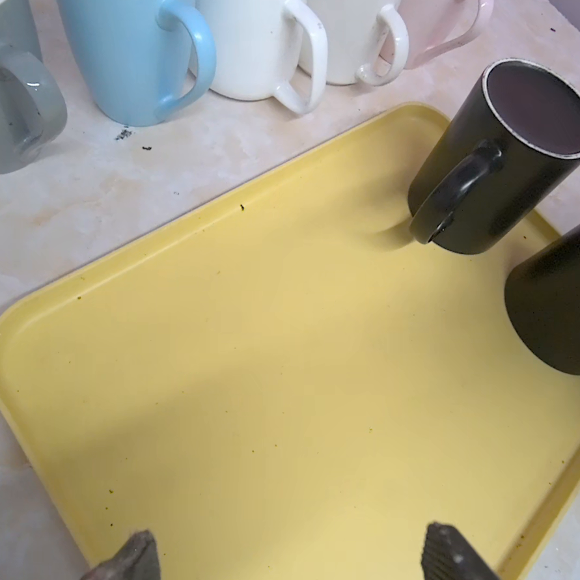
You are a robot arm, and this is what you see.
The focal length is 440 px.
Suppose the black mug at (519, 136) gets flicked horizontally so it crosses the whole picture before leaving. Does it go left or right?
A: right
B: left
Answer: B
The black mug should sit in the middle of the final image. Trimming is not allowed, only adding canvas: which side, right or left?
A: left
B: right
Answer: B
